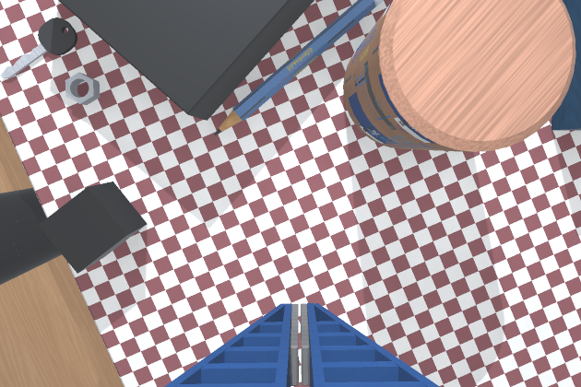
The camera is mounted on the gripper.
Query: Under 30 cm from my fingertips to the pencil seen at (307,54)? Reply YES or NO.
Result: YES.
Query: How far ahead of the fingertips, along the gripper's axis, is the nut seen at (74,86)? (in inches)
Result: 4.5 in.
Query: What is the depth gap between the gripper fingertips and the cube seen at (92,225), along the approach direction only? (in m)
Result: 0.085 m.
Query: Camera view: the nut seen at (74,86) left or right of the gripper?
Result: Left.
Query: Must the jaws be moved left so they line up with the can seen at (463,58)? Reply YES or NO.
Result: NO.
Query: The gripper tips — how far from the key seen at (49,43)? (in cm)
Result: 22.2 cm.
